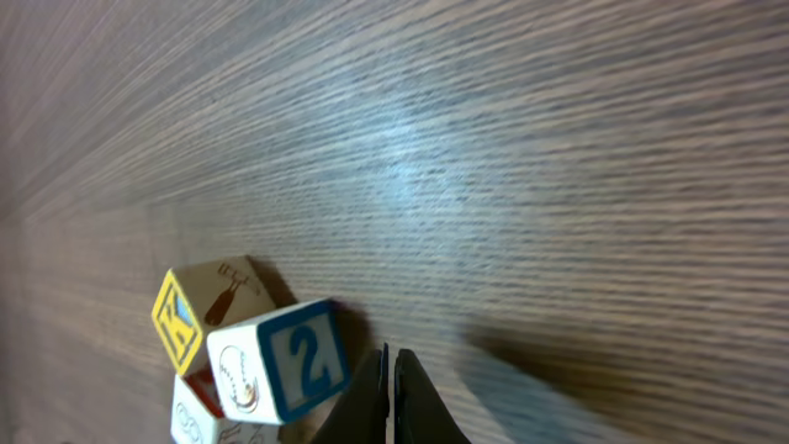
Input: What's the forward offset of the pale baseball-marked cube at <277, 355> from the fingertips along the tool axis? I need it in millimeters. Answer in a sentence.
Output: In the pointing direction, the distance still to close between the jaws and the pale baseball-marked cube at <277, 355> is 15 mm.
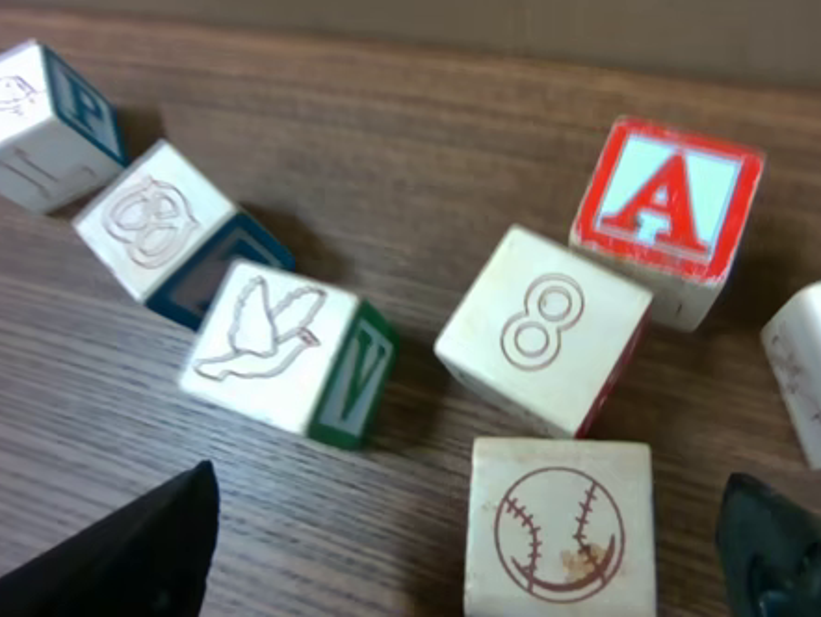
Input: What's the forward offset of the pale cube at <537, 339> from the fingertips along the tool axis? I need it in millimeters. Answer in a sentence.
Output: In the pointing direction, the distance still to close between the jaws and the pale cube at <537, 339> is 24 mm.
